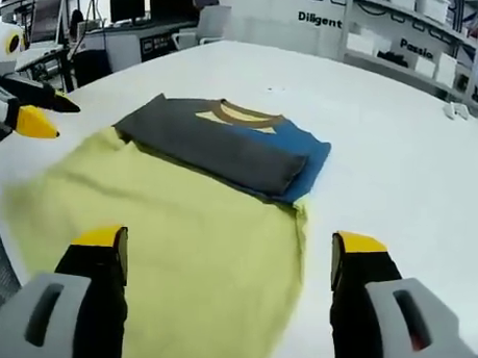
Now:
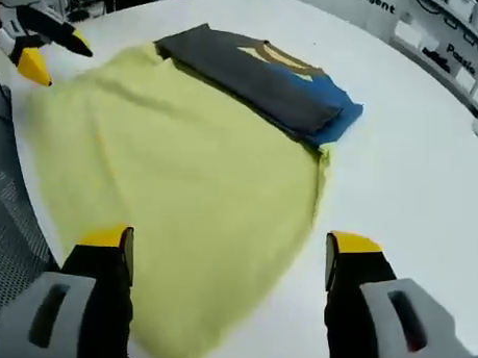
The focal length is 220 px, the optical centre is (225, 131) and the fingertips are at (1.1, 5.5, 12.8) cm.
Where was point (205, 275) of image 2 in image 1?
[210, 349]
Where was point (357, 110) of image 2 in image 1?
[325, 150]
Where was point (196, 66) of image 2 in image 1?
[157, 146]
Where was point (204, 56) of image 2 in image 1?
[164, 133]
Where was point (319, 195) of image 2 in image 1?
[302, 251]
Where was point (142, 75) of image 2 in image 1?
[107, 164]
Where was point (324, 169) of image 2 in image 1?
[302, 225]
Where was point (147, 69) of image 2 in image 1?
[111, 155]
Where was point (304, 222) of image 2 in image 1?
[292, 281]
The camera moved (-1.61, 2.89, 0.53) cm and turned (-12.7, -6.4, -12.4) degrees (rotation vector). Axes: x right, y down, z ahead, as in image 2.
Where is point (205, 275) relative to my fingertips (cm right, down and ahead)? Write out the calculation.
Same point in image 1: (210, 349)
Lens distortion: too large to triangulate
Depth ≈ 13.3 cm
Right of the camera ≈ -1.4 cm
Down from the camera ≈ 10.3 cm
Offset = (right, down, depth) - fingertips = (-1.4, 10.3, 13.3) - (1.1, 5.5, 12.8) = (-2.5, 4.8, 0.5) cm
Between the fingers? no
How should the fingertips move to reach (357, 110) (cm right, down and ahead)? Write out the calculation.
Same point in image 1: (325, 150)
Lens distortion: too large to triangulate
Depth ≈ 29.0 cm
Right of the camera ≈ 20.1 cm
Down from the camera ≈ -3.2 cm
Offset = (right, down, depth) - fingertips = (20.1, -3.2, 29.0) - (1.1, 5.5, 12.8) = (19.0, -8.7, 16.2) cm
Between the fingers? no
